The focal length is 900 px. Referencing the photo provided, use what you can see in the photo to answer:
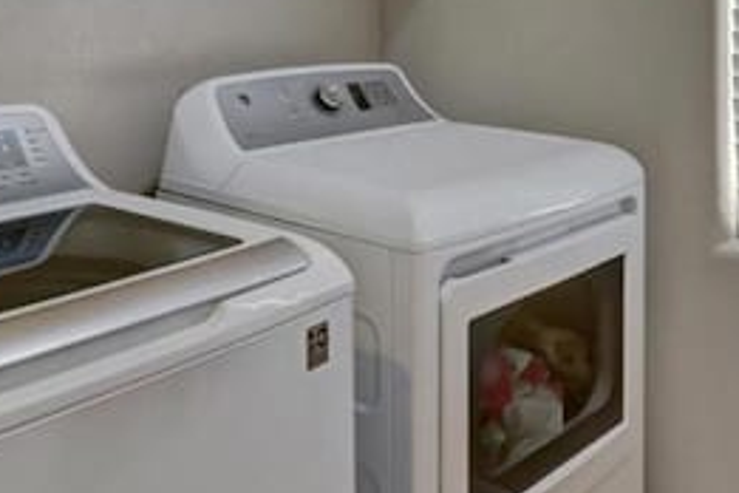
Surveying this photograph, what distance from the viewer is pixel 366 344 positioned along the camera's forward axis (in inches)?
54.3

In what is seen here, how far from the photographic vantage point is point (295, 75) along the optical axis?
1.86 metres

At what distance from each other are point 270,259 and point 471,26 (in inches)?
41.4

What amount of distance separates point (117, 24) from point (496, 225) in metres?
0.90

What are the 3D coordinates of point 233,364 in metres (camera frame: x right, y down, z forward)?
(-0.14, 0.12, 1.07)

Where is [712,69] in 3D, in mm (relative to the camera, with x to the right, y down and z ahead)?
(657, -336, 1631)

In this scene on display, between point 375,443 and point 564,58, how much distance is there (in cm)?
92

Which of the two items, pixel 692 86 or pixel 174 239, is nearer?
pixel 174 239

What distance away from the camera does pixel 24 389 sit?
91cm

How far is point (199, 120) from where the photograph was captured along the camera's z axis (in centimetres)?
169

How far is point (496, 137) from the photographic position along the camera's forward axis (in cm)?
179

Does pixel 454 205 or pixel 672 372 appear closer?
pixel 454 205

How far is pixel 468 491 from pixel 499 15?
104 centimetres

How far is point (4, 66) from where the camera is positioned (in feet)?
5.54

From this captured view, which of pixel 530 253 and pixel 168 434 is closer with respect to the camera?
pixel 168 434

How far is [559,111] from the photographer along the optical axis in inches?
74.8

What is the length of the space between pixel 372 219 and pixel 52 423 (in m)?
0.54

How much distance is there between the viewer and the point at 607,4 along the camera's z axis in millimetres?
1771

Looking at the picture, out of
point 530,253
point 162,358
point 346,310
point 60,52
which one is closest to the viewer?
point 162,358

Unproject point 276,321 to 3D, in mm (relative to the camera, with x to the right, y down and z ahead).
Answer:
(-103, 82, 1108)

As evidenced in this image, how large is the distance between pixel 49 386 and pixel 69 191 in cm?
67

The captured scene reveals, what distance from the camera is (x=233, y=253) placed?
46.7 inches

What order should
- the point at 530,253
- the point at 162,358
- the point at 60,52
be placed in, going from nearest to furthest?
the point at 162,358 → the point at 530,253 → the point at 60,52
